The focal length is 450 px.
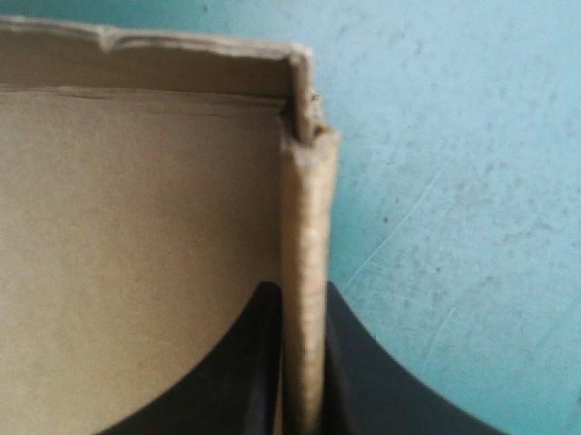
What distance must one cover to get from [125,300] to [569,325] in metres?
0.188

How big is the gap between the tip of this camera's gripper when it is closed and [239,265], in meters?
0.060

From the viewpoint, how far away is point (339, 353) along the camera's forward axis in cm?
8.4

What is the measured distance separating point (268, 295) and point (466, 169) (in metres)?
0.115

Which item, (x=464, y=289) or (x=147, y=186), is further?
(x=464, y=289)

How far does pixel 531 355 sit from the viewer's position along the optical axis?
19.8 centimetres

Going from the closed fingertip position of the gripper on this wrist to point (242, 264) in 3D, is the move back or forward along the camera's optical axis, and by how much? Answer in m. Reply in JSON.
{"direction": "forward", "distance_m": 0.055}

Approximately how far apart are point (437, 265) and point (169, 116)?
126 millimetres

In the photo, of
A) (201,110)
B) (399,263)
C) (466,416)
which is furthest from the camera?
(399,263)

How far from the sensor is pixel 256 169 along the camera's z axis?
172 mm

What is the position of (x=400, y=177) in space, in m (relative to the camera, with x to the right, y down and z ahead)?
(0.046, -0.008, 0.186)

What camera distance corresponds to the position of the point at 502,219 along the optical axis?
7.43 inches

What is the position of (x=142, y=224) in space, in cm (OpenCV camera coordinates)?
(-5.7, 1.1, 17.5)

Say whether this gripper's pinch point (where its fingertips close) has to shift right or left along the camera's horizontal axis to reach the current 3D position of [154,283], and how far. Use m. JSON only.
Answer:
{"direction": "left", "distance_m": 0.055}

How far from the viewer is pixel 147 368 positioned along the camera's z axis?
18.5 centimetres

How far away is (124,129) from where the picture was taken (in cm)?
16.9

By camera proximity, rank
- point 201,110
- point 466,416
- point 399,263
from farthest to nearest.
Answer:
point 399,263 → point 201,110 → point 466,416

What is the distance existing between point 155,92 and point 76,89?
0.029 m

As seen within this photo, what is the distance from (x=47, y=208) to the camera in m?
0.174

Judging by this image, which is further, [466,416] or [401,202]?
[401,202]

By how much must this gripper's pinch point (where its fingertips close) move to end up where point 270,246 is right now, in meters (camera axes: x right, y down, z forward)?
(-0.009, -0.013, 0.054)

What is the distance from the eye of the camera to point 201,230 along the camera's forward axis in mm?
175

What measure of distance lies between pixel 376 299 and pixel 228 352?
4.83 inches

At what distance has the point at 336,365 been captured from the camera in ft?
0.262

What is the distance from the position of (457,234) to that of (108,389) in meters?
0.159

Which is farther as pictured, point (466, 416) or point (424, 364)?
point (424, 364)

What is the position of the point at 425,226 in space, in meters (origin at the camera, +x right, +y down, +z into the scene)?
(0.057, 0.013, 0.190)
